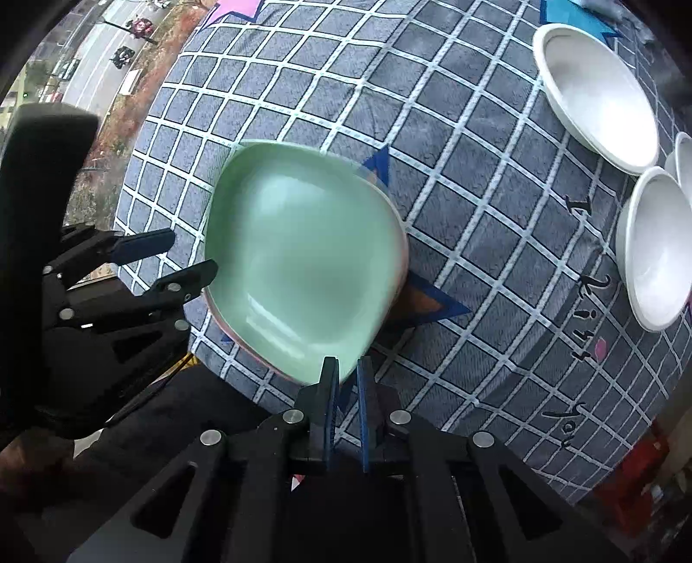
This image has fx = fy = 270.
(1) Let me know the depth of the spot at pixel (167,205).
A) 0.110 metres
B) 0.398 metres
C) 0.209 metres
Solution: C) 0.209 metres
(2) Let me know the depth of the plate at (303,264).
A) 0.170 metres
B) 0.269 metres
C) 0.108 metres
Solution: A) 0.170 metres
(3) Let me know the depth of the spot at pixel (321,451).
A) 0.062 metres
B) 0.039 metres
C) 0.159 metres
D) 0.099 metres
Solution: A) 0.062 metres
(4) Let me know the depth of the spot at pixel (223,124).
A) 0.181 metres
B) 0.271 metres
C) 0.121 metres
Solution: A) 0.181 metres
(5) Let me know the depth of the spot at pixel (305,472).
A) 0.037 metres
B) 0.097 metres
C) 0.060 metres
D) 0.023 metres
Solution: C) 0.060 metres
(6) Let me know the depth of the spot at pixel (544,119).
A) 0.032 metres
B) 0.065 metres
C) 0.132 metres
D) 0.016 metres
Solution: C) 0.132 metres
